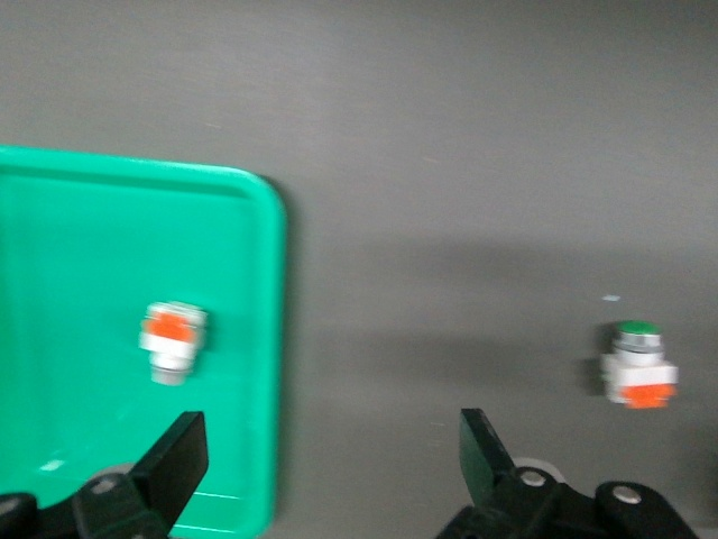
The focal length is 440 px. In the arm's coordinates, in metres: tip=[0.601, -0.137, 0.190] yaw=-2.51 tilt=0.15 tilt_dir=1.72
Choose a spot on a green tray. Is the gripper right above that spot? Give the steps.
Green tray: at (106, 236)
Where the gripper would land: (365, 299)
Offset right in the image ≈ -0.212 m
Offset up in the image ≈ 0.055 m
Image right, in the arm's axes = (cos(yaw), sin(yaw)) = (cos(-2.51), sin(-2.51)) = (-0.807, -0.590)
Image up, in the arm's axes = (-sin(yaw), cos(yaw)) = (0.590, -0.807)
Move = offset right × image right + offset up × image up = -0.212 × (-0.807, -0.590) + 0.055 × (0.590, -0.807) = (0.204, 0.081) m
Target = tip + move = (0.601, -0.137) + (0.204, 0.081) = (0.805, -0.056) m
Distance to move = √(0.204² + 0.081²) = 0.219 m
Lined up (within 0.02 m)? 0.219 ≥ 0.02, so no
